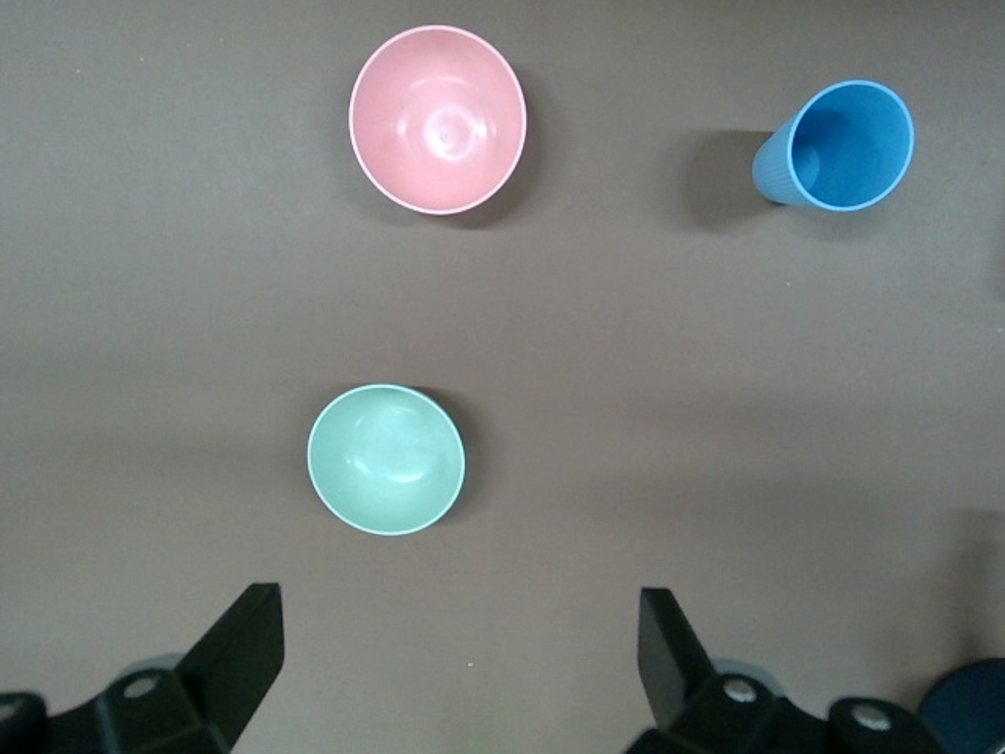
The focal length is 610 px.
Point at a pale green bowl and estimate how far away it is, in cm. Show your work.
Location: (385, 451)
Edge pixels: (308, 460), (464, 460)
Size in the image = 464 - 308 = 156 px
Physical size: about 13.4 cm
Distance = focal length * physical size / size in the image = 610 * 13.4 / 156 = 52.4 cm
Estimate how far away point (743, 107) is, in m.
0.496
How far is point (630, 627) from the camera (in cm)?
59.5
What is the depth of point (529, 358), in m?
0.546
